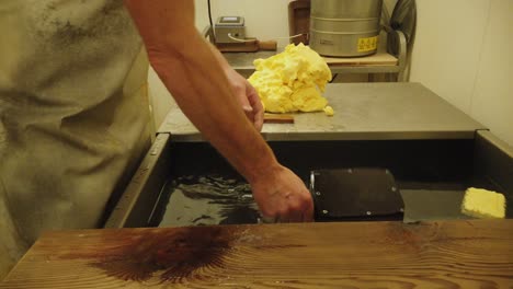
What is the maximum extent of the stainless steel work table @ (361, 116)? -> 2.4 feet
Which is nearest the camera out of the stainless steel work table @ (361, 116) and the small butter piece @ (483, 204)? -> The small butter piece
